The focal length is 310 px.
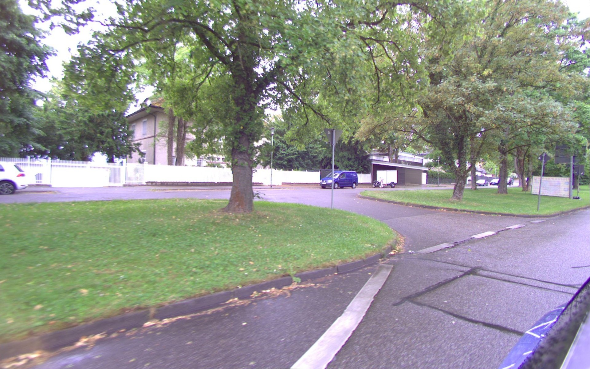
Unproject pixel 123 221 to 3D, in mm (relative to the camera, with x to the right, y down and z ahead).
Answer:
(-3816, 890, 6948)

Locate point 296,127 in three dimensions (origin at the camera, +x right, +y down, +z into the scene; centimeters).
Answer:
(24, -212, 1256)

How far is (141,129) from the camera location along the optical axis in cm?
3269

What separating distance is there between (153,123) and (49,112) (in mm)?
8682

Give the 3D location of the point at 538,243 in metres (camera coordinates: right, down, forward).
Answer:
(6.18, 1.51, 7.62)

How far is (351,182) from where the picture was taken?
103 feet

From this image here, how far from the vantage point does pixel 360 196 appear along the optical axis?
787 inches

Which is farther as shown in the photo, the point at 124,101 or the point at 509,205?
the point at 509,205

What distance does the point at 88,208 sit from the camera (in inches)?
344

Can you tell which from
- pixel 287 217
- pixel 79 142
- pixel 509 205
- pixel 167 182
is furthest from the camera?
pixel 79 142

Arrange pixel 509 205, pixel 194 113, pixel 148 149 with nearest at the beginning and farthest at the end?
1. pixel 194 113
2. pixel 509 205
3. pixel 148 149

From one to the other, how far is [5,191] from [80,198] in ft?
14.9

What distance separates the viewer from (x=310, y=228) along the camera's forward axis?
7.66m

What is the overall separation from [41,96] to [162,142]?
12572mm

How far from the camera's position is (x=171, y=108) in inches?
470

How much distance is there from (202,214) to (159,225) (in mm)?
1389

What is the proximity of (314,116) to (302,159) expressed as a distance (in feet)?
75.7

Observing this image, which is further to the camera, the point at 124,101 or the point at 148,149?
the point at 148,149

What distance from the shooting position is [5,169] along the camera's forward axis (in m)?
13.4

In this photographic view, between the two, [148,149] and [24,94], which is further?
[148,149]

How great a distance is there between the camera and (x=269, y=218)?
8.18 metres

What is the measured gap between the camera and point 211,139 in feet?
42.4

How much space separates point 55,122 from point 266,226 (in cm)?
2885
